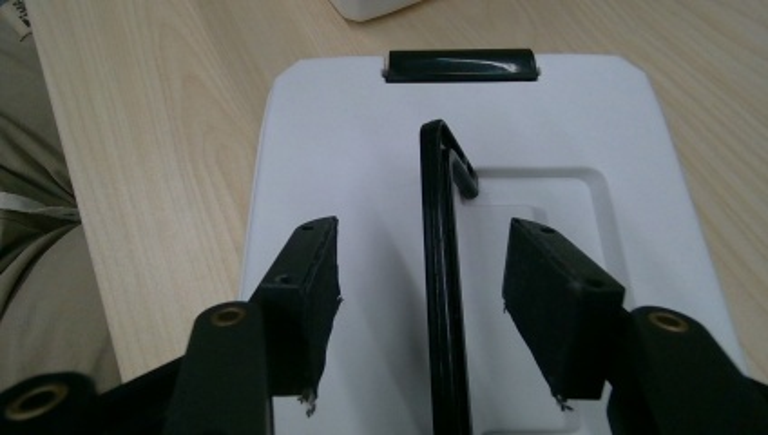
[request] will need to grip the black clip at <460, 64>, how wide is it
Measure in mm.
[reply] It's about 15 millimeters across.
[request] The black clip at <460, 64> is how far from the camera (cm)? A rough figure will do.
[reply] 17 centimeters, roughly.
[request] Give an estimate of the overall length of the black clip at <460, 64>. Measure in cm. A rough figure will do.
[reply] I'd guess 7 centimeters.
